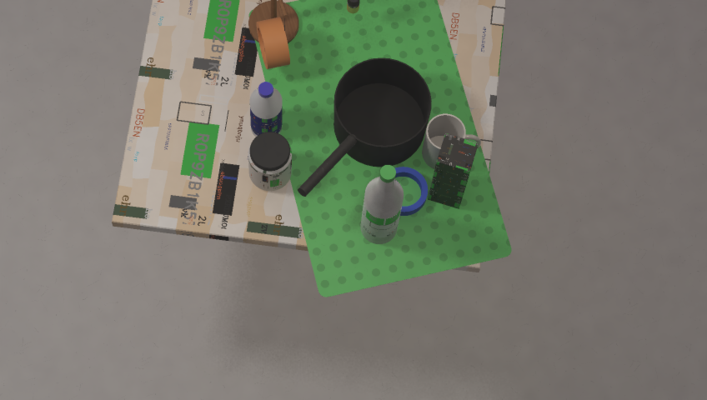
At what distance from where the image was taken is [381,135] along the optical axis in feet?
11.456

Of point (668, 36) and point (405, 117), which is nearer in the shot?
point (405, 117)

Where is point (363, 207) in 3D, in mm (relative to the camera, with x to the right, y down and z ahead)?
(21, 16, 3298)

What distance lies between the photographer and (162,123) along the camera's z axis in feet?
11.433

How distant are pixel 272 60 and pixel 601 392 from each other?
1209 millimetres

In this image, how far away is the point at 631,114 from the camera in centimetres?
425.3

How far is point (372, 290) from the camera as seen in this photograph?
159.61 inches

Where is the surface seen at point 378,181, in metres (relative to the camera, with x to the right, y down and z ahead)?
(0.049, -0.036, 3.178)

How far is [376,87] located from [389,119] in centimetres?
7.8

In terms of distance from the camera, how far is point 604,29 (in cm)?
433.8

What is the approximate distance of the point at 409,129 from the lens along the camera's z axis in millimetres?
3499

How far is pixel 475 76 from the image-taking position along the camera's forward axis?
11.665ft

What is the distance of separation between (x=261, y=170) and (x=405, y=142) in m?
0.297

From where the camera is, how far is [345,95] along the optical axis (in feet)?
11.519

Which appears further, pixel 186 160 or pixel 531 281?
pixel 531 281

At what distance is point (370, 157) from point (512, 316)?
0.802m

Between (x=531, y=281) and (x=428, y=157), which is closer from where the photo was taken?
(x=428, y=157)
